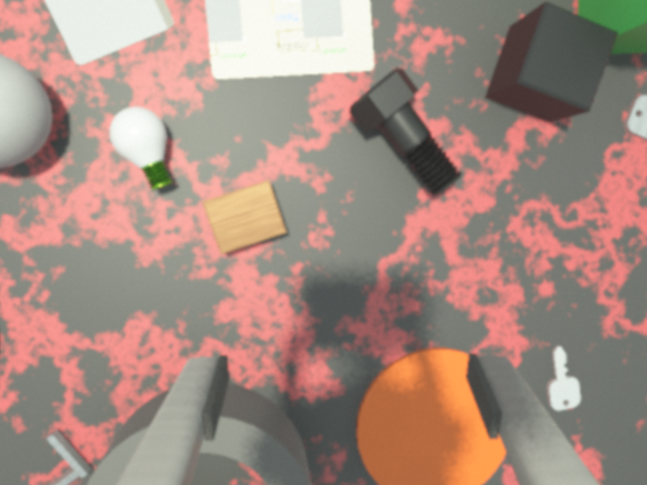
- farthest of the coaster at x=426, y=429 and the cube at x=551, y=63: The coaster.
- range to the block at x=244, y=217: 10.8 inches.
- measured depth of the bulb at x=142, y=143: 10.2 inches.
